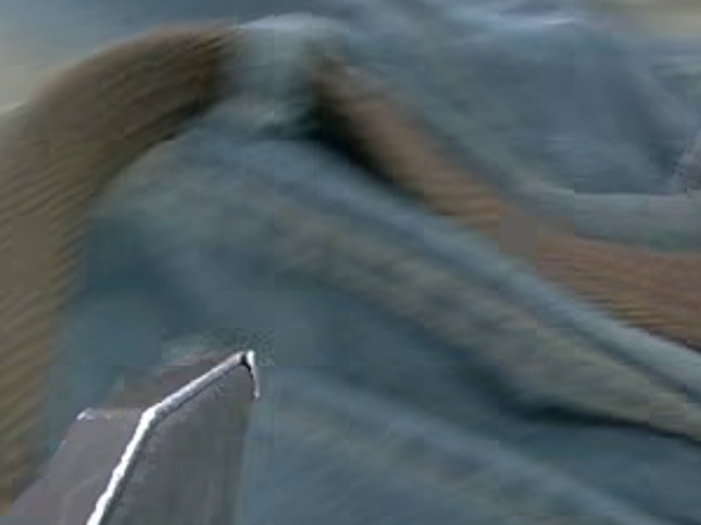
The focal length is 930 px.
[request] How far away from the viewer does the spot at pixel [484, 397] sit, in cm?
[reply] 18.5cm or so.
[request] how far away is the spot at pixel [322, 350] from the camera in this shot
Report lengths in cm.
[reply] It's roughly 19.1cm from the lens.
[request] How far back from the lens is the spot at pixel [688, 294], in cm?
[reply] Roughly 19.8cm from the viewpoint.
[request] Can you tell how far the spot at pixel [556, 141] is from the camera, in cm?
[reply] It's roughly 26.6cm from the lens.
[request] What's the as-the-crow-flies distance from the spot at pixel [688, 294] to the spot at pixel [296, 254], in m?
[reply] I get 0.087m.
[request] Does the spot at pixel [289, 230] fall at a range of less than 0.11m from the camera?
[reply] no
